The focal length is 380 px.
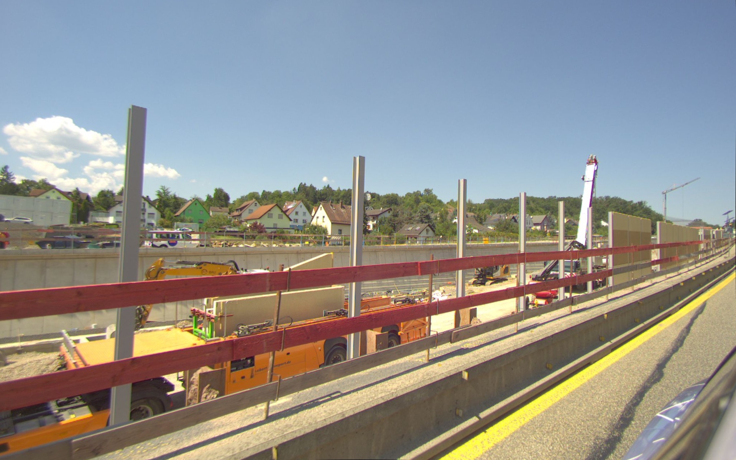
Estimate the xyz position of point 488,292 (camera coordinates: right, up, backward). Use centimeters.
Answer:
(1150, -590, -3479)

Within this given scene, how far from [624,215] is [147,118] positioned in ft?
106

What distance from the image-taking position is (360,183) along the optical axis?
31.5 feet

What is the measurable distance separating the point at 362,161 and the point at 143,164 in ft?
16.4

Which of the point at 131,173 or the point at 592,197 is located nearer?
the point at 131,173

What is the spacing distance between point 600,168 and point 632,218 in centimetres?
1420

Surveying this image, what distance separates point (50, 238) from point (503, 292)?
110 ft

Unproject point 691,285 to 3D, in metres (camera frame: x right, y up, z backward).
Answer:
(7.34, -1.28, -8.50)

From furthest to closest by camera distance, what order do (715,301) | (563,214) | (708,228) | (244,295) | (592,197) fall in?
(708,228) → (592,197) → (563,214) → (244,295) → (715,301)

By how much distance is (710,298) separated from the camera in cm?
830

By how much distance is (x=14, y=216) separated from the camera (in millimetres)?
76038

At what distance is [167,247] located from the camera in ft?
85.5

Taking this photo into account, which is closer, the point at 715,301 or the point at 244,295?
the point at 715,301

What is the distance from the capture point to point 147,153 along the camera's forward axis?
621 centimetres

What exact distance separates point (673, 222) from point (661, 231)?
7.11 m

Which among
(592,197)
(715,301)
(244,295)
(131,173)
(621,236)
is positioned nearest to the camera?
(131,173)

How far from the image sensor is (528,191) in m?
16.7

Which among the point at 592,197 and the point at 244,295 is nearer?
the point at 244,295

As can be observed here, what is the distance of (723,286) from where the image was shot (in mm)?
10107

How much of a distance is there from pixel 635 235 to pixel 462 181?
86.4 ft

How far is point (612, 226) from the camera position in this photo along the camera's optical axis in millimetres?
27053

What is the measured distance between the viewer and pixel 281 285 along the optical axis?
13.4 meters

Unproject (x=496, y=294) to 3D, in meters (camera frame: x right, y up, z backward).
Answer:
(11.81, -5.86, -33.68)
